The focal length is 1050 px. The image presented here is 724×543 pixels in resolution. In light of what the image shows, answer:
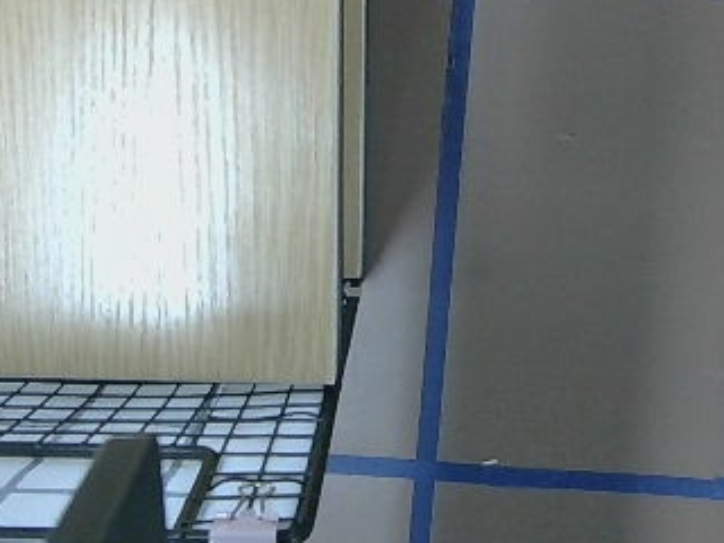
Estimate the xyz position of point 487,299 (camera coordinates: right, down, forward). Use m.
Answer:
(0.057, 0.013, 0.480)

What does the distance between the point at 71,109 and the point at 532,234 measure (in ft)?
0.679

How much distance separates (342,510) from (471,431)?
71 mm

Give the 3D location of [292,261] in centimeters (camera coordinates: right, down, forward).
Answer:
(-2.8, -0.4, 42.7)

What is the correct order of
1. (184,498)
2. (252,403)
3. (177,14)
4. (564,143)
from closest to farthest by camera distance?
(184,498), (177,14), (252,403), (564,143)

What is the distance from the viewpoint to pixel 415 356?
19.06 inches

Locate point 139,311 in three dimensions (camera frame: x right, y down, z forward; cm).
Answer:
(-9.0, 1.6, 42.9)

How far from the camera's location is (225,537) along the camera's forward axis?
1.119 feet

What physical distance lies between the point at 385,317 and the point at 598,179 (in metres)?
0.115

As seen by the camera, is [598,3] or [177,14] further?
[598,3]

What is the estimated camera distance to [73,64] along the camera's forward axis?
1.334ft

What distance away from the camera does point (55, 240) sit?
42.2 centimetres

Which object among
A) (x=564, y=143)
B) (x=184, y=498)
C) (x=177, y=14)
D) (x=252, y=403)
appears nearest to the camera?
(x=184, y=498)

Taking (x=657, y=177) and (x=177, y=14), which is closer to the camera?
(x=177, y=14)

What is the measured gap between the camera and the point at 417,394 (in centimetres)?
48.8

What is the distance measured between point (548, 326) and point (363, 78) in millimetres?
144

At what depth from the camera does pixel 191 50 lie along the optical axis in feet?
1.330

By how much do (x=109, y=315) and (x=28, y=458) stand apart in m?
0.064

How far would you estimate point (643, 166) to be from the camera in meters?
0.468

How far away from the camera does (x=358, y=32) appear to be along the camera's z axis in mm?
426

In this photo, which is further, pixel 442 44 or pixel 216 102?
pixel 442 44

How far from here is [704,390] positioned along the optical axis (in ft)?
1.588

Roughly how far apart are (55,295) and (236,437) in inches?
3.73
